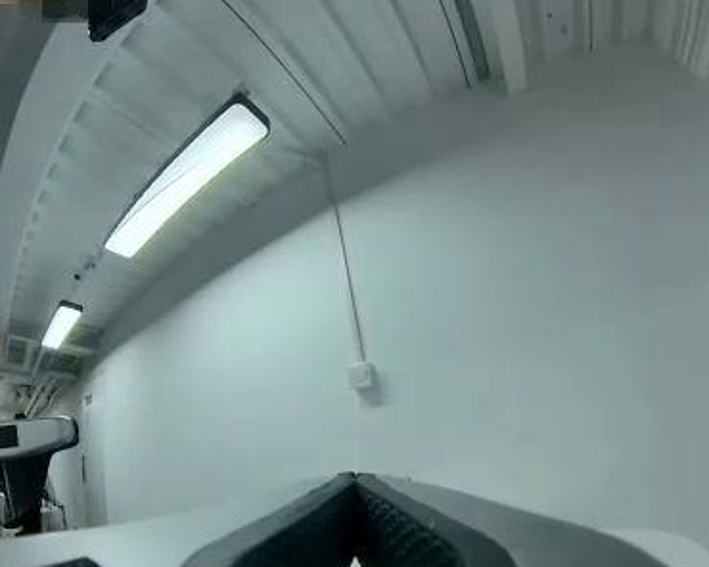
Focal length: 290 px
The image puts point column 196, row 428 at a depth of 1.4 meters.
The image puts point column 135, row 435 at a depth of 1.8 meters.
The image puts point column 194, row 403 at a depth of 1.5 meters.
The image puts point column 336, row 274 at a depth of 1.3 meters.
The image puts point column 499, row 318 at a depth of 0.9 meters.
